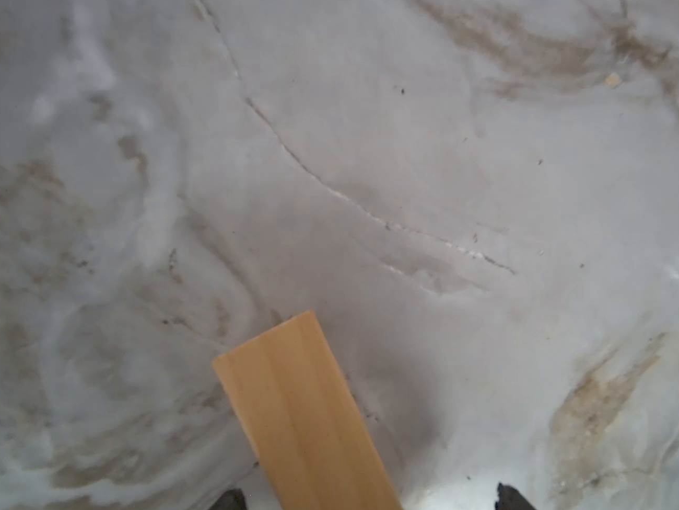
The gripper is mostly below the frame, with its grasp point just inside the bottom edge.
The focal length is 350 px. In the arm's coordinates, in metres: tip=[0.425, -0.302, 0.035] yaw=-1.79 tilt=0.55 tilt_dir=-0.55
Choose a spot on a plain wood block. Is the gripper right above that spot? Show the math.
Plain wood block: pixel (309, 442)
Spot straight below the gripper: (371, 506)
Offset right in the image ≈ -0.017 m
Offset up in the image ≈ 0.018 m
Image right, in the arm's axes = (cos(yaw), sin(yaw)) = (cos(-1.79), sin(-1.79)) = (-0.217, -0.976)
Image up, in the arm's axes = (-sin(yaw), cos(yaw)) = (0.976, -0.217)
Move = offset right × image right + offset up × image up = -0.017 × (-0.217, -0.976) + 0.018 × (0.976, -0.217) = (0.021, 0.013) m
New position = tip + move = (0.425, -0.302) + (0.021, 0.013) = (0.446, -0.289) m
Distance to move = √(0.021² + 0.013²) = 0.025 m
Lined up (within 0.02 m)? 0.025 ≥ 0.02, so no
